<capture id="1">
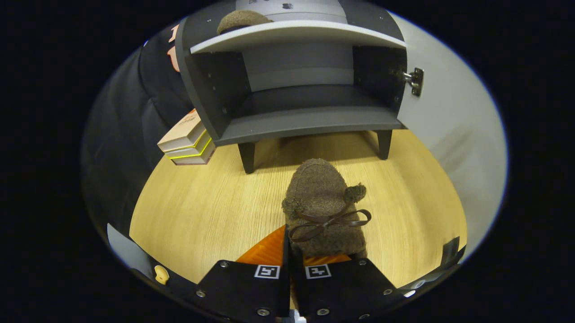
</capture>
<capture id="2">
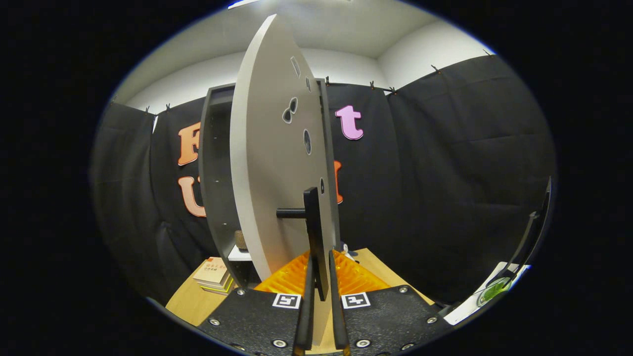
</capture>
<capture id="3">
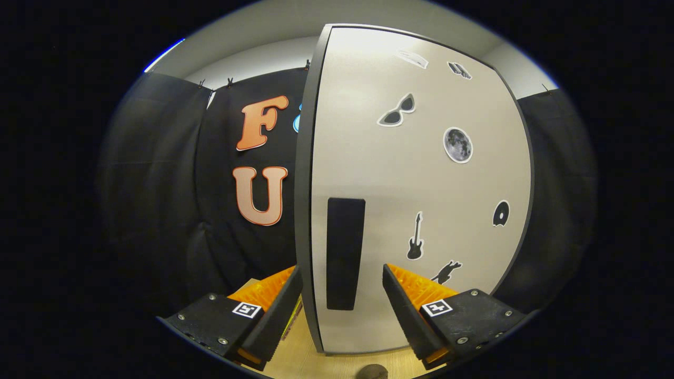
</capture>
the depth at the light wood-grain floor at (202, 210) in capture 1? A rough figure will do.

26 cm.

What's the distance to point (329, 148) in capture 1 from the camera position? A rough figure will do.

33 cm.

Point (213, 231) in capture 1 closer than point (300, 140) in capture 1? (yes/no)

Yes.

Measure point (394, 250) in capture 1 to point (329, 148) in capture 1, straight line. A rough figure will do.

28 cm.

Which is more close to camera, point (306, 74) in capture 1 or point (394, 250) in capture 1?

Point (394, 250) in capture 1.

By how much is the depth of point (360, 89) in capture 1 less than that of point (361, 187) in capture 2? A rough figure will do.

66 cm.

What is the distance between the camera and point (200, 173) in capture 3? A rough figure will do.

75 cm.

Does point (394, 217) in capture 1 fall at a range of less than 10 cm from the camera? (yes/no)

No.

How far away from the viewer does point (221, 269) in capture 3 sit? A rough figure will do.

78 cm.

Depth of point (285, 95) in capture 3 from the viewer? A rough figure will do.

72 cm.

